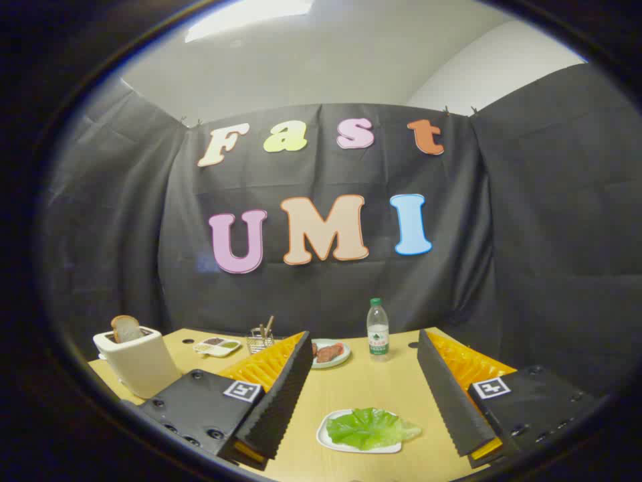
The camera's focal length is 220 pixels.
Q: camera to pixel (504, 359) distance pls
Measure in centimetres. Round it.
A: 62 centimetres from the camera.
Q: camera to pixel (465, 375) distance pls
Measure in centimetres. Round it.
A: 7 centimetres from the camera.
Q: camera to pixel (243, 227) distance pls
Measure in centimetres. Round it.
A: 101 centimetres from the camera.
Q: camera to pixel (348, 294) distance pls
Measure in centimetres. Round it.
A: 94 centimetres from the camera.
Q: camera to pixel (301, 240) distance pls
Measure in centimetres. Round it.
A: 98 centimetres from the camera.
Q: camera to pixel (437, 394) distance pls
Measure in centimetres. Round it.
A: 8 centimetres from the camera.
